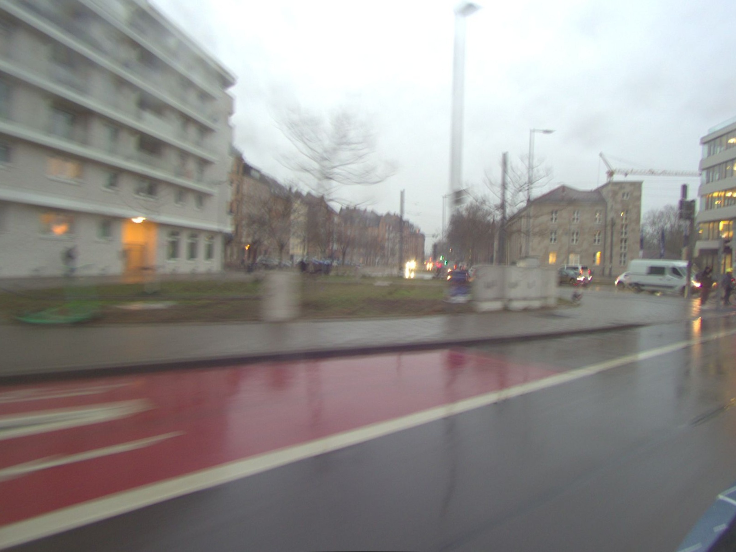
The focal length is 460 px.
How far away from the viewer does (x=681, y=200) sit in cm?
2937

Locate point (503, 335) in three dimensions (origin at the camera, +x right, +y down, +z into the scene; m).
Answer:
(2.94, 1.23, 9.89)

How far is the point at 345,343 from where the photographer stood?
27.4ft

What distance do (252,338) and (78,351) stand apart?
8.90 feet

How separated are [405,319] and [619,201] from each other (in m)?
78.0

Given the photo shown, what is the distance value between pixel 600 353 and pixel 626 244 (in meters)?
78.7

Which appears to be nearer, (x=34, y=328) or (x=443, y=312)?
(x=34, y=328)

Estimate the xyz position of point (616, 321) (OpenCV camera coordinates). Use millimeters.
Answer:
(7041, 1230, 12950)

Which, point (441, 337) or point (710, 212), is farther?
point (710, 212)

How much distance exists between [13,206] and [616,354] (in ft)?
89.7

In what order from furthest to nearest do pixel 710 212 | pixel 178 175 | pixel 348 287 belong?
pixel 710 212 → pixel 178 175 → pixel 348 287

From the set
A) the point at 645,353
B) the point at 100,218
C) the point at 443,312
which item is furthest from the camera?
the point at 100,218

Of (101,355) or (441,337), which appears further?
(441,337)

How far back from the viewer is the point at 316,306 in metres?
13.4

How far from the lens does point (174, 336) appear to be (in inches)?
330

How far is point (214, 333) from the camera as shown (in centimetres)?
864

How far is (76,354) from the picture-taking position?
22.6 ft

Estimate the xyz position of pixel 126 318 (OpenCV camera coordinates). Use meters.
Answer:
(-5.37, 0.90, 10.17)

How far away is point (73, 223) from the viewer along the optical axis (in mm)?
26971

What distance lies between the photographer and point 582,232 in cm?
7880

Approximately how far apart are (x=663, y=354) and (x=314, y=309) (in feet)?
27.4

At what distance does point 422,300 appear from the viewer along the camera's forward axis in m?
17.3

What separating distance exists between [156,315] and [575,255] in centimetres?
8008
